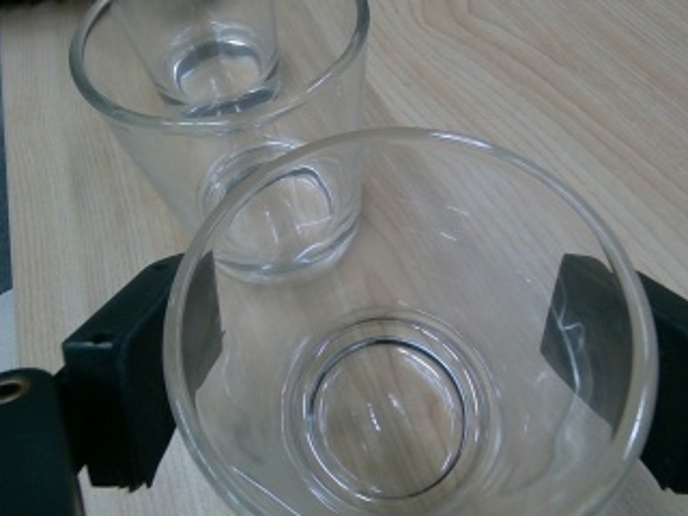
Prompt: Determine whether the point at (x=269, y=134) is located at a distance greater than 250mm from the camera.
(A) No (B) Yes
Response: (A) No

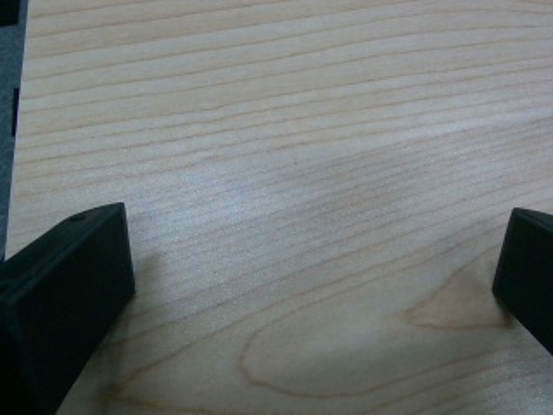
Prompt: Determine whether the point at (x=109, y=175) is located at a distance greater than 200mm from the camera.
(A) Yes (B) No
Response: (B) No

